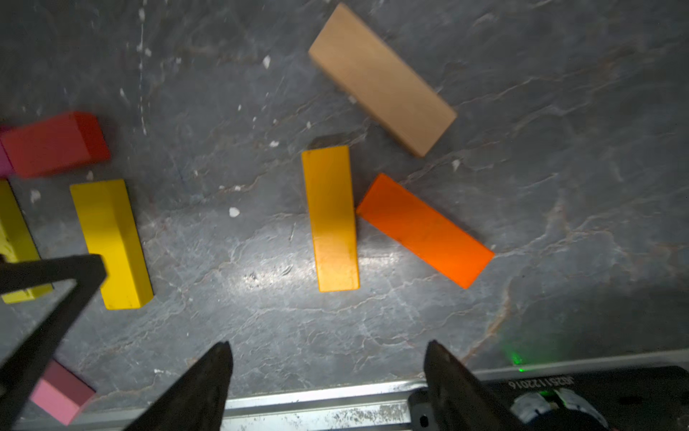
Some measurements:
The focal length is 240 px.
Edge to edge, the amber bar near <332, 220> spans 3.0 cm.
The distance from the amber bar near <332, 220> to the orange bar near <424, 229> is 6.1 cm.
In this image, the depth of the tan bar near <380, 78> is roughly 14.1 cm.
